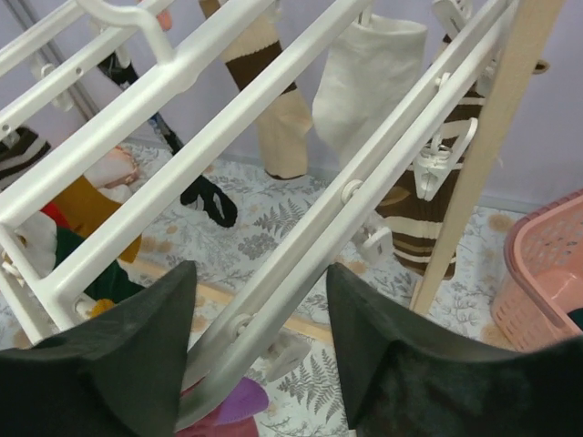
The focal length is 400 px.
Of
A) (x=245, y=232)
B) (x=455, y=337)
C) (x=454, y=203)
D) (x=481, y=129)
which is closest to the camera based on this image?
(x=455, y=337)

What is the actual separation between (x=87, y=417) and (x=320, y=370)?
0.561 m

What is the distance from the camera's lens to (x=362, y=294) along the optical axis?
108 millimetres

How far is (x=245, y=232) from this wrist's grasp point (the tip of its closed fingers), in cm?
59.4

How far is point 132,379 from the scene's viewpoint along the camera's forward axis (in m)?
0.076

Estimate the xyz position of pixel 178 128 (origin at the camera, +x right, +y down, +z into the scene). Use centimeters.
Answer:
(-25.8, -20.5, 88.6)

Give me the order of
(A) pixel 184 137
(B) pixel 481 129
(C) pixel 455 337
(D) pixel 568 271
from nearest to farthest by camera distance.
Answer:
(C) pixel 455 337 → (B) pixel 481 129 → (D) pixel 568 271 → (A) pixel 184 137

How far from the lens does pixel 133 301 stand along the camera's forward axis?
0.098 metres

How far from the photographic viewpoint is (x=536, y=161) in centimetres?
64.7

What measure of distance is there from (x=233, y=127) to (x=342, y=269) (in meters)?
0.096

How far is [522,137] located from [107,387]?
693mm

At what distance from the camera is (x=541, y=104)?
574 millimetres

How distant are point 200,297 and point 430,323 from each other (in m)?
0.619

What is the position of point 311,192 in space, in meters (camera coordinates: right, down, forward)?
(0.038, -0.050, 0.774)

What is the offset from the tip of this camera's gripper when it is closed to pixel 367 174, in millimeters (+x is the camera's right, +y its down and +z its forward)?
(44, -39, 22)

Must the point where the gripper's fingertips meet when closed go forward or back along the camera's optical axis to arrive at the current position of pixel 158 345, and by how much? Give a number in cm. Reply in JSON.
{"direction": "back", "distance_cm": 5.6}

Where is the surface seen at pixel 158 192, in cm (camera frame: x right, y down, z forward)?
(-6.4, -1.2, 18.5)

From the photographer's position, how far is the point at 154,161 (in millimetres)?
876

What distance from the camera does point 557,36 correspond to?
0.498 m

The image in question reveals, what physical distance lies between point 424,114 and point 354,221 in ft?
0.207

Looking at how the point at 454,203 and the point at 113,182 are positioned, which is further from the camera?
the point at 113,182

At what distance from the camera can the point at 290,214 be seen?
2.463ft

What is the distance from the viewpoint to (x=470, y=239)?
0.677m

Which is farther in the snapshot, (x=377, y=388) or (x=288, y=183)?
(x=288, y=183)

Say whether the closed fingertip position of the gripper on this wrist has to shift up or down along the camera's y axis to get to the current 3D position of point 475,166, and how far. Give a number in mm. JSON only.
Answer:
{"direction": "up", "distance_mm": 51}

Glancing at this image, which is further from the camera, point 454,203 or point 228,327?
point 454,203

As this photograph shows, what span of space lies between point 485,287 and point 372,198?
0.551 metres
